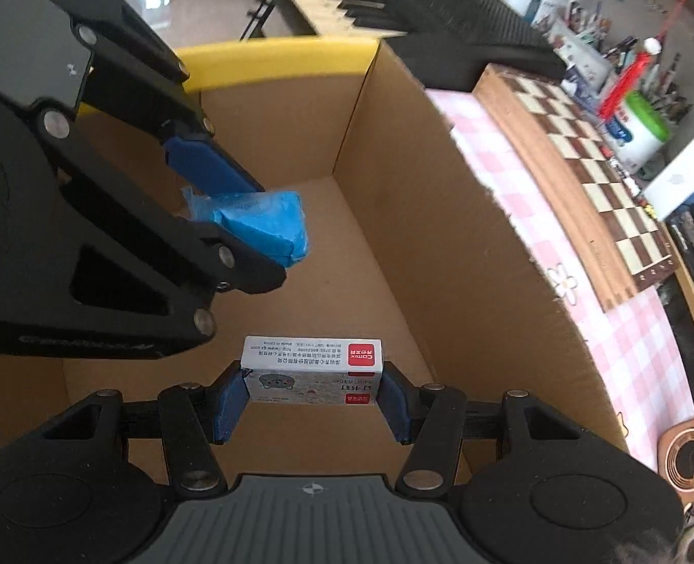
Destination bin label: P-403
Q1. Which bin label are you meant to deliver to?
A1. Bin P-403.

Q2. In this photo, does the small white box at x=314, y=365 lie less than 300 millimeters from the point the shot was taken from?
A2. Yes.

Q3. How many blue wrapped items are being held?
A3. There is one blue wrapped item being held.

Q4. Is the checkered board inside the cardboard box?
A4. No, it's outside it.

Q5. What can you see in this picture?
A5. Two black grippers are holding things over an open cardboard box, one with a small white box and the other with a blue wrapped item, beside a table with a pink checked cloth and a checkered board.

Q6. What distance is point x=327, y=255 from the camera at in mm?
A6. Around 243 millimeters.

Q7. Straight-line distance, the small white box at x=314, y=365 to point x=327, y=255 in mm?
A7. Around 126 millimeters.

